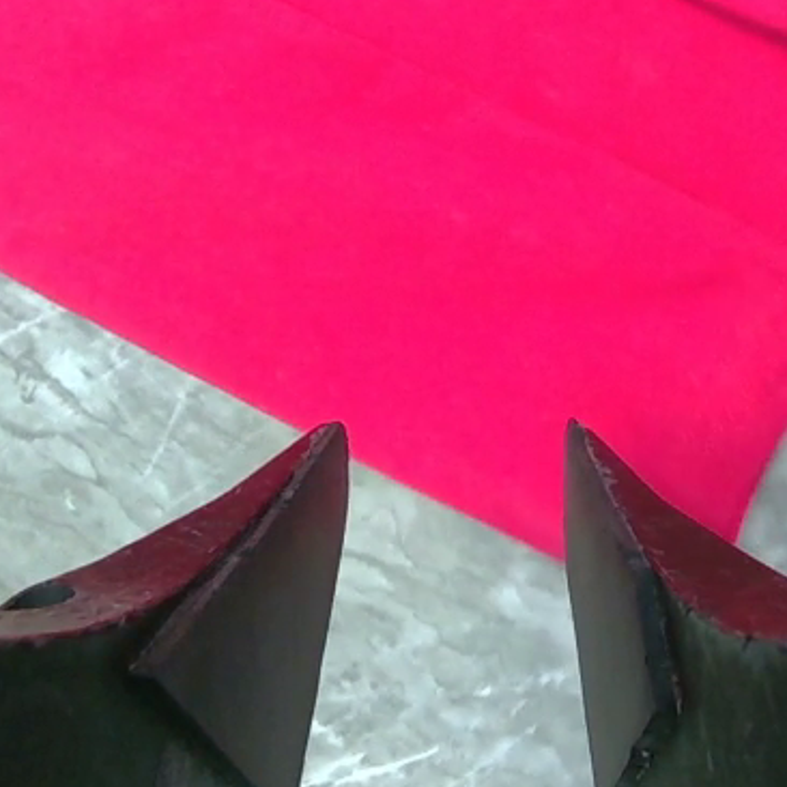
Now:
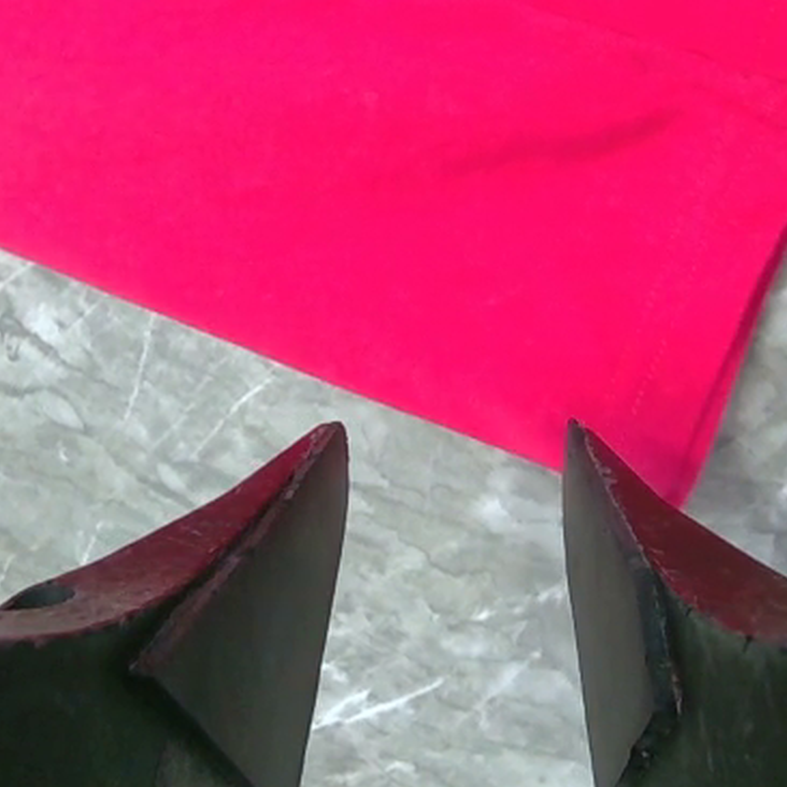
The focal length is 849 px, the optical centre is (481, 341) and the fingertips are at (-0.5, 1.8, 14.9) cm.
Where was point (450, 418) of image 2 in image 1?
[482, 512]
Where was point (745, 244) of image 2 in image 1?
[776, 396]
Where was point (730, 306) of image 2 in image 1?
[756, 448]
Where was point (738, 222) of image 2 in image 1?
[773, 377]
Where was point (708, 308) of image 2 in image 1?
[736, 446]
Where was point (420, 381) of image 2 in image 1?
[460, 476]
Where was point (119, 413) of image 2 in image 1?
[139, 469]
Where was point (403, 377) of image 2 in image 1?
[444, 471]
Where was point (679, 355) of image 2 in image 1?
[705, 483]
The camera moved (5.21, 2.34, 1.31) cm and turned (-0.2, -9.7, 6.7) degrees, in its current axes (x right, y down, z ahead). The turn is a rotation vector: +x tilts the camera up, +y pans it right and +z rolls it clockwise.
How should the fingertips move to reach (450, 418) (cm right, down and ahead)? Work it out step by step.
Match in image 1: (482, 512)
Lens distortion: small
Without the rotation = (482, 512) rotated by (0.2, 9.7, -6.7) degrees = (647, 502)
Parallax in x = 647 − 450 = 197 px
Pixels from centre = 647 − 481 = 166 px
Depth = (focal length × move right − pixels from centre × move ahead) ÷ parallax = (849 × 5.21 − 166 × 1.31) ÷ 197 = (4423.29 − 217.46) ÷ 197 = 4205.83 ÷ 197 = 21.3 cm
Right of the camera = (x − centre x) × depth ÷ focal length = (450 − 481) × 21.3 ÷ 849 = -0.8 cm
Down from the camera = (y − centre y) × depth ÷ focal length = (418 − 341) × 21.3 ÷ 849 = 1.9 cm
Offset = (right, down, depth) − fingertips = (-0.8, 1.9, 21.3) − (-0.5, 1.8, 14.9) = (-0.3, 0.1, 6.4) cm
Between the fingers? no
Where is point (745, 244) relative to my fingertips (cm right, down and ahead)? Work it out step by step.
Match in image 1: (776, 396)
Lens distortion: small
Without the rotation = (776, 396) rotated by (0.2, 9.7, -6.7) degrees = (953, 351)
Parallax in x = 953 − 745 = 208 px
Pixels from centre = 953 − 481 = 472 px
Depth = (focal length × move right − pixels from centre × move ahead) ÷ parallax = (849 × 5.21 − 472 × 1.31) ÷ 208 = (4423.29 − 618.32) ÷ 208 = 3804.97 ÷ 208 = 18.3 cm
Right of the camera = (x − centre x) × depth ÷ focal length = (745 − 481) × 18.3 ÷ 849 = 5.7 cm
Down from the camera = (y − centre y) × depth ÷ focal length = (244 − 341) × 18.3 ÷ 849 = -2.1 cm
Offset = (right, down, depth) − fingertips = (5.7, -2.1, 18.3) − (-0.5, 1.8, 14.9) = (6.2, -3.9, 3.4) cm
Between the fingers? no
